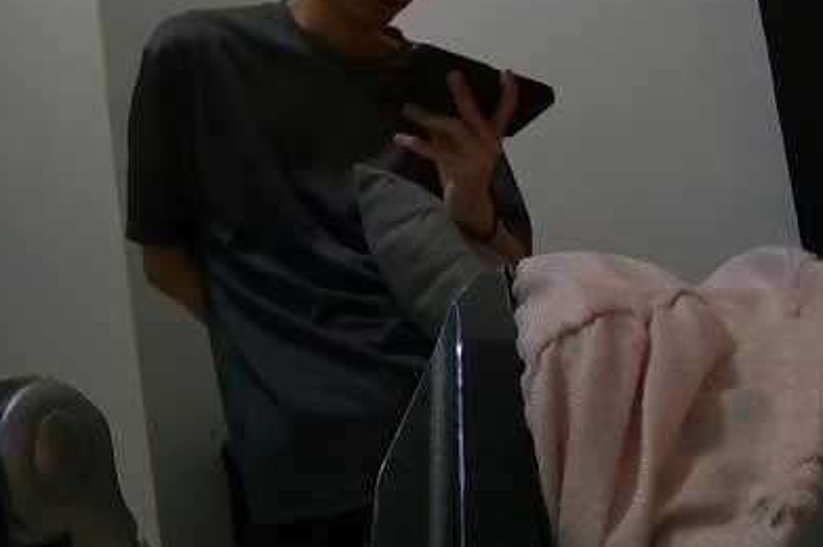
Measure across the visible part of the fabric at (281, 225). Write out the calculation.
Physical size ≈ 56.4 cm
Edge pixels: (275, 519), (287, 10)
Size in pixels = √((287 − 275)² + (519 − 10)²) = 509 px
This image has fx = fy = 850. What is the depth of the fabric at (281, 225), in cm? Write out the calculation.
Depth = focal length × physical size ÷ size in pixels = 850 × 56.4 ÷ 509 = 94.2 cm
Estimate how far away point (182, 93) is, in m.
0.920
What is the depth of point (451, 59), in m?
0.818
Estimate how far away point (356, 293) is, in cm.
91.1
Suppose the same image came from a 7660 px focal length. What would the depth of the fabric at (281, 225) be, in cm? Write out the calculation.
Depth = focal length × physical size ÷ size in pixels = 7660 × 56.4 ÷ 509 = 848.8 cm
